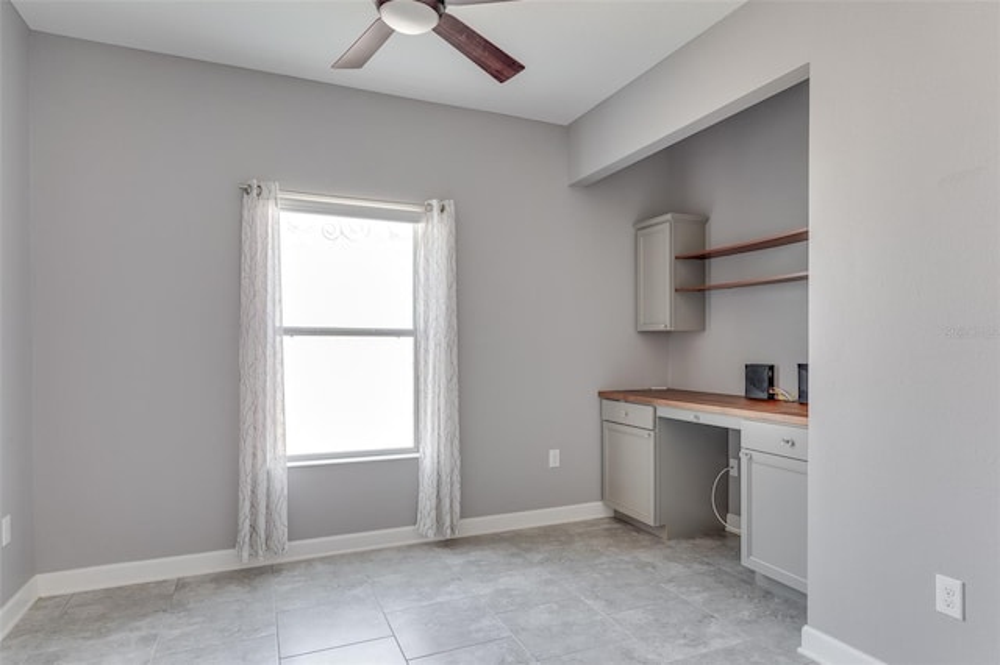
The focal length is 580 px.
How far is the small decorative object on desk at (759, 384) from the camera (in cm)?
343.8
